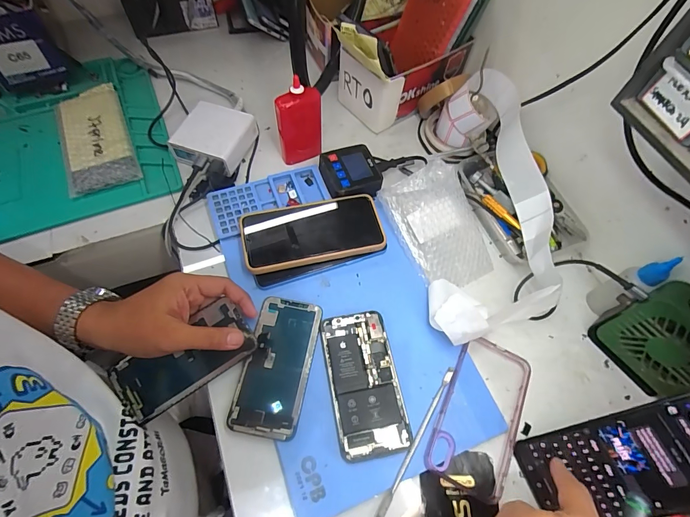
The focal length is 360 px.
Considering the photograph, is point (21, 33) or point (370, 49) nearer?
point (370, 49)

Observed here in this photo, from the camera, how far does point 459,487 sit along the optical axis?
345 millimetres

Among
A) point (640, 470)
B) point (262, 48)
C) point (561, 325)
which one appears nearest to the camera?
point (640, 470)

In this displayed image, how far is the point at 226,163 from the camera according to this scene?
0.477m

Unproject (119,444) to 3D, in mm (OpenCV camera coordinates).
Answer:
(-212, 175, 339)

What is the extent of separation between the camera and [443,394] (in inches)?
14.76

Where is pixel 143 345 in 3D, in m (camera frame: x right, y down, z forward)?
(-0.189, 0.082, 0.338)

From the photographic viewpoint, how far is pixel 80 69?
568 mm

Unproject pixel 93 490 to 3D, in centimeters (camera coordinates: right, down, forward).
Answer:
(-20.1, 18.6, 28.9)

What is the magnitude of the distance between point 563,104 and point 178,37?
2.154 ft

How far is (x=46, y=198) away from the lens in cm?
47.1

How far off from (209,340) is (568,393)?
390 mm

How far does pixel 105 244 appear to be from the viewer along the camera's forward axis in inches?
18.14

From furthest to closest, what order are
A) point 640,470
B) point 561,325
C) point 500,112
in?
point 500,112
point 561,325
point 640,470

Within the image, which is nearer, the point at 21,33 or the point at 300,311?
the point at 300,311

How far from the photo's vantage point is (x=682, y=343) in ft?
1.122

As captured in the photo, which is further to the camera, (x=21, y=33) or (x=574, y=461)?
(x=21, y=33)

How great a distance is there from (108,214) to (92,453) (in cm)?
29.3

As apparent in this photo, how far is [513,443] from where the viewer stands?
36.5 centimetres

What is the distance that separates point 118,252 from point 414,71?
467mm

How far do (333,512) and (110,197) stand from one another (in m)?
0.456

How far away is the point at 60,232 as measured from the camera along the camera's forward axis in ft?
1.481

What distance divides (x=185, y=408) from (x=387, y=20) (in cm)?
64.0
